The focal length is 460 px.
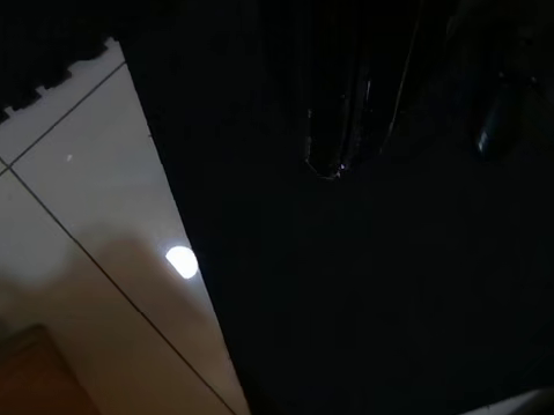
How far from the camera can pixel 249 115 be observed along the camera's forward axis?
60.8 centimetres

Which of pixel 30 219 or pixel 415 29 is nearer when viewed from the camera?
pixel 415 29

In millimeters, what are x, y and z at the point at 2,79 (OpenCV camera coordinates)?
(-337, -158, 577)

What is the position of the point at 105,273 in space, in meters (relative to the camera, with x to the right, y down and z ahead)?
(-0.239, 0.093, 0.642)

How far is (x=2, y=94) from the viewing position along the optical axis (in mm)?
592

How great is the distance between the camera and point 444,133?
589 mm

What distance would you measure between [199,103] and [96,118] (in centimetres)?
13.8

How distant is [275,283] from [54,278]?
0.31m

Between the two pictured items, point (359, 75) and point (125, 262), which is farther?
point (125, 262)

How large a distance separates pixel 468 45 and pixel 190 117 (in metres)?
0.37

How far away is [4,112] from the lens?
61.5cm

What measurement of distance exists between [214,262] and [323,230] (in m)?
0.16

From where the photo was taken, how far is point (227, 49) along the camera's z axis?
1.958 feet

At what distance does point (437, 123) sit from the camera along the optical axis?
0.59 metres

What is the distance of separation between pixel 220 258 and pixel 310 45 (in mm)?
582

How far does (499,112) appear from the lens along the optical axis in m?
0.56

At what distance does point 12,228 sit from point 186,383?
327 mm

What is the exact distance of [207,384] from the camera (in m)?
0.66

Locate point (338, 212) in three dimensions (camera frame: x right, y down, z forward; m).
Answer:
(0.085, 0.007, 0.621)

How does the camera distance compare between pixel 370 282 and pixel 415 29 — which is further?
pixel 370 282

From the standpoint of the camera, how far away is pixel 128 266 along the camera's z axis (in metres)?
0.64
